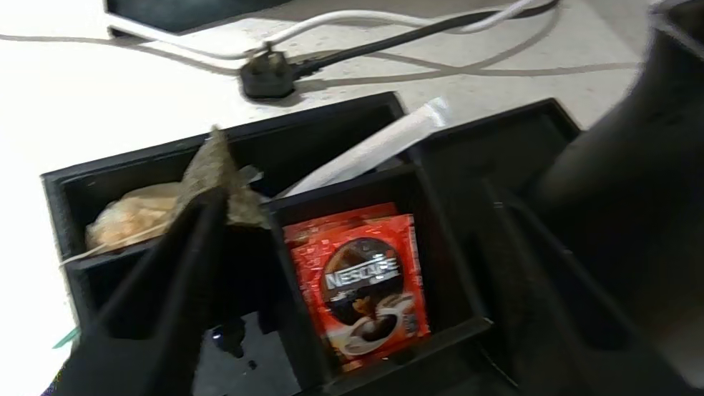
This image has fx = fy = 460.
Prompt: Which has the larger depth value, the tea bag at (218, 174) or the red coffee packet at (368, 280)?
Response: red coffee packet

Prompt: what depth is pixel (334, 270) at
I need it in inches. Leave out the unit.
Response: 8.8

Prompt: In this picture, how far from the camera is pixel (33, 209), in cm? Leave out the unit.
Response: 24.9

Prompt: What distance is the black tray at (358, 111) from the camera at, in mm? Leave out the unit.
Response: 226

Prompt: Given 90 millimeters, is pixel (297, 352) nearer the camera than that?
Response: No.

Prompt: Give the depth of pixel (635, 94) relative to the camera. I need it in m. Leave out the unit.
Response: 0.182

